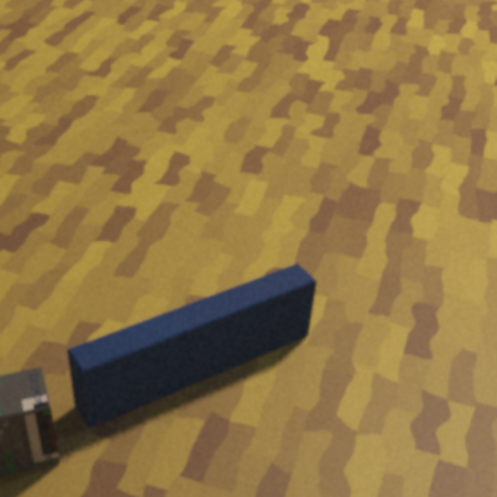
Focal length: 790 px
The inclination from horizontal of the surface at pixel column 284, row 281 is 0 degrees.
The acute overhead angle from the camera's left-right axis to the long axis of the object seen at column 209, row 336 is 33 degrees.
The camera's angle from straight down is 53 degrees.
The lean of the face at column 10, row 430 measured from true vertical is 0 degrees.
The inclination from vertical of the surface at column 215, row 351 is 0 degrees.
